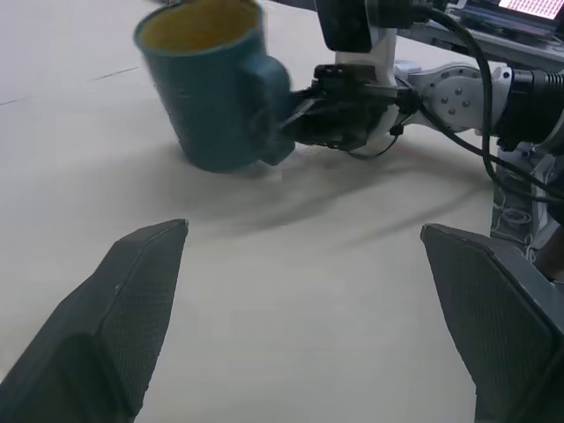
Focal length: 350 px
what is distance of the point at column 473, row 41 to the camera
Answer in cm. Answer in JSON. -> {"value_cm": 22.8}
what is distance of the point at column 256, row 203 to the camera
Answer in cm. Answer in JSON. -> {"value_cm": 23.9}
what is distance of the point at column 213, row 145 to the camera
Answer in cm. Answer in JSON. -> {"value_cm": 22.9}
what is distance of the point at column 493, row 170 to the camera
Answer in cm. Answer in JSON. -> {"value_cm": 29.7}
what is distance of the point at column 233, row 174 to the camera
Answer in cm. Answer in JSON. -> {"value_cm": 26.2}
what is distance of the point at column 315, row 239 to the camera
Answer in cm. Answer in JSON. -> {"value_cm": 21.9}
